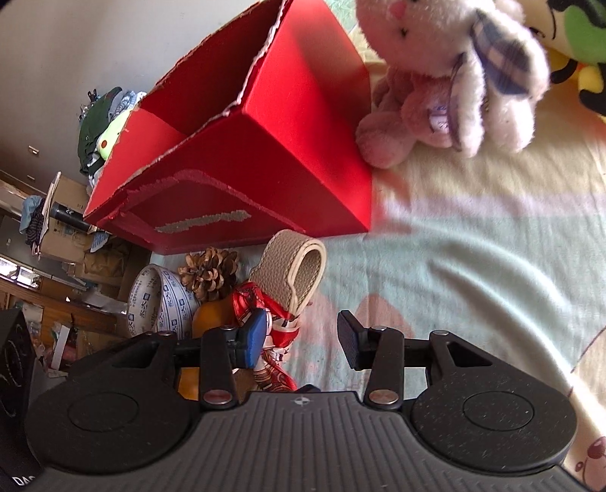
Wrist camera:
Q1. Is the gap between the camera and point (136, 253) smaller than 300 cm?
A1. Yes

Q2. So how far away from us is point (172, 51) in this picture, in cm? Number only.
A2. 60

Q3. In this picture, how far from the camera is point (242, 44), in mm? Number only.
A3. 233

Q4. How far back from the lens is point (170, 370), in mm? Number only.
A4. 68

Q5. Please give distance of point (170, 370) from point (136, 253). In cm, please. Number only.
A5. 139

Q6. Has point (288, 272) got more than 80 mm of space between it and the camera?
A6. Yes

